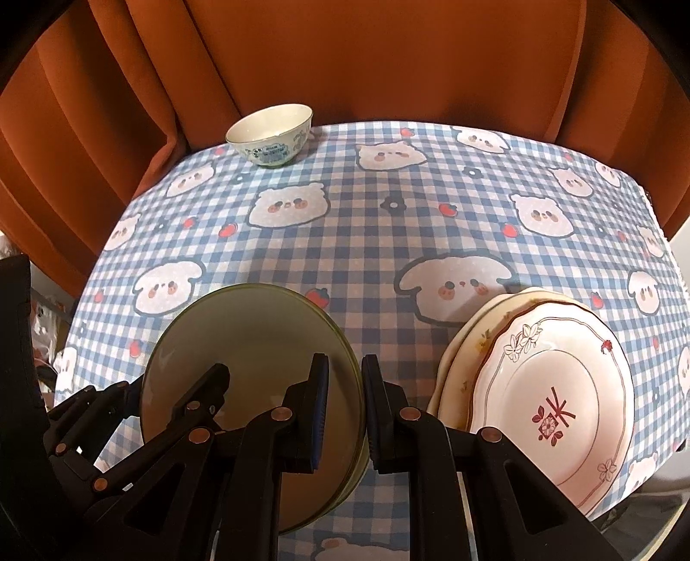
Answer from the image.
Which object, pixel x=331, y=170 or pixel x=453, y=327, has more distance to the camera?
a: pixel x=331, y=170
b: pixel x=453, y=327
a
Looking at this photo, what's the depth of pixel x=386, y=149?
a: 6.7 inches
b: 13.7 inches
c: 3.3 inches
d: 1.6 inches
b
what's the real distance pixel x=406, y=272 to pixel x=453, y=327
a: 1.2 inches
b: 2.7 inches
b
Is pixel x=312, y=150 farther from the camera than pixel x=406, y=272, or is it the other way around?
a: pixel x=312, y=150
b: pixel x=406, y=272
a
